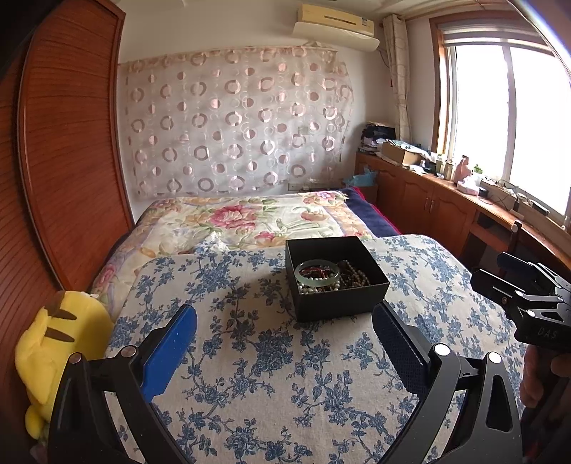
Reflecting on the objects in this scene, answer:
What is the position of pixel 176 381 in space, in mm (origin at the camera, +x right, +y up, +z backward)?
(-128, -163, -198)

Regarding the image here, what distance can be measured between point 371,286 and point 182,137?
2.097m

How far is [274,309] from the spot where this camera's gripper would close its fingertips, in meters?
0.186

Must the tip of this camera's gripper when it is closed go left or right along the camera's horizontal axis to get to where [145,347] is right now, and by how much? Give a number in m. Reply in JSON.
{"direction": "left", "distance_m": 0.054}

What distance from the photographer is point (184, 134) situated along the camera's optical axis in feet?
5.648

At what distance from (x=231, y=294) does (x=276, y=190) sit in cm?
199.8

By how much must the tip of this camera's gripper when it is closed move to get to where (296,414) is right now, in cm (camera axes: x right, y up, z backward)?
(1.2, -14.4, -4.7)

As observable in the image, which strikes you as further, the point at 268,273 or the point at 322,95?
the point at 322,95

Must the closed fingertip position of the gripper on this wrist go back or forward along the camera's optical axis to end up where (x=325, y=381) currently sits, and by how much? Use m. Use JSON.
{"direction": "forward", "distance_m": 0.081}

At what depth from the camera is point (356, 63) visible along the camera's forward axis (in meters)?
1.647

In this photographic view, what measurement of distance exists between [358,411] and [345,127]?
234.1 cm

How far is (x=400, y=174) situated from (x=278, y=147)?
46.03 inches

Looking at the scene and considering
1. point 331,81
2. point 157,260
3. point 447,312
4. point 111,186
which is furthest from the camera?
point 331,81

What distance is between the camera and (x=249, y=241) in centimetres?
98.0

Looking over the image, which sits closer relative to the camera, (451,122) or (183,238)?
(183,238)

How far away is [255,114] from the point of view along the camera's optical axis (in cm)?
179.1

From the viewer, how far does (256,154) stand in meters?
1.991

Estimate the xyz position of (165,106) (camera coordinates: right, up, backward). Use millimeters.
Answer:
(-1115, 1267, -1526)

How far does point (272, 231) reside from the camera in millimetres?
1071

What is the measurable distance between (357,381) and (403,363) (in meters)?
0.180

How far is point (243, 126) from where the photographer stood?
1.824m

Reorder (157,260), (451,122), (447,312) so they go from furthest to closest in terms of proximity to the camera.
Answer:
(451,122) > (157,260) > (447,312)

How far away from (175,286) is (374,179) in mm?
1980

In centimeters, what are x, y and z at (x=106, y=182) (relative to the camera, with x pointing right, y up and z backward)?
(-94.4, 31.7, -84.1)

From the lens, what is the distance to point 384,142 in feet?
5.664

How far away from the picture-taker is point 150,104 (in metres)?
1.463

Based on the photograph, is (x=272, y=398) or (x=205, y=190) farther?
(x=205, y=190)
